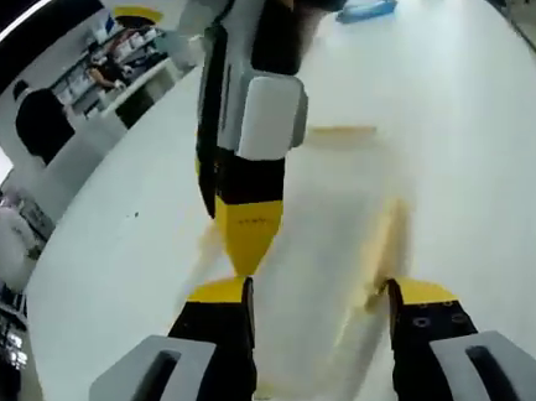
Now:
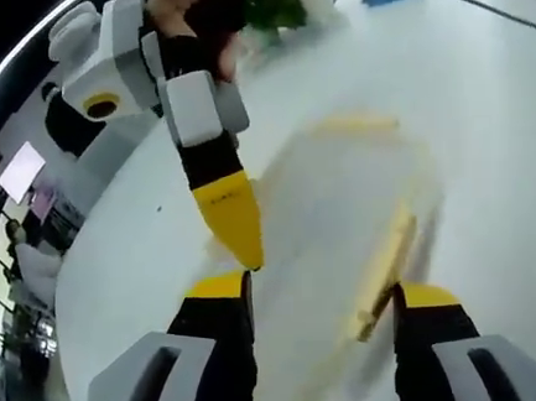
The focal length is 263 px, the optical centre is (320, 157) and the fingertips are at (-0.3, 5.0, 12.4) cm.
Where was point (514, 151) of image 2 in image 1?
[482, 156]
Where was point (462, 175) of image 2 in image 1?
[436, 177]
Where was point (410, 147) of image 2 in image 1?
[388, 153]
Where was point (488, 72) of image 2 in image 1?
[456, 85]
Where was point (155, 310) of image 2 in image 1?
[137, 318]
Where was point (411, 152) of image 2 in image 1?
[389, 157]
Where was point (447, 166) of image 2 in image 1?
[422, 170]
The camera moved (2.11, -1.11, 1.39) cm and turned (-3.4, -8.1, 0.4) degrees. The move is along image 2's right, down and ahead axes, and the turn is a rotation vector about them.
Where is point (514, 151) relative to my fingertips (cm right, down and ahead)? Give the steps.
In image 1: (482, 156)
Lens distortion: too large to triangulate
Estimated depth ≈ 16.9 cm
Right of the camera ≈ 15.5 cm
Down from the camera ≈ -0.5 cm
Offset = (right, down, depth) - fingertips = (15.5, -0.5, 16.9) - (-0.3, 5.0, 12.4) = (15.8, -5.5, 4.5) cm
If I closed now, would that point be between the fingertips? no
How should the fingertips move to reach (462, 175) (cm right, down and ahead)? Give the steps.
In image 1: (436, 177)
Lens distortion: too large to triangulate
Estimated depth ≈ 18.3 cm
Right of the camera ≈ 11.0 cm
Down from the camera ≈ 1.4 cm
Offset = (right, down, depth) - fingertips = (11.0, 1.4, 18.3) - (-0.3, 5.0, 12.4) = (11.3, -3.6, 5.9) cm
If I closed now, would that point be between the fingertips? no
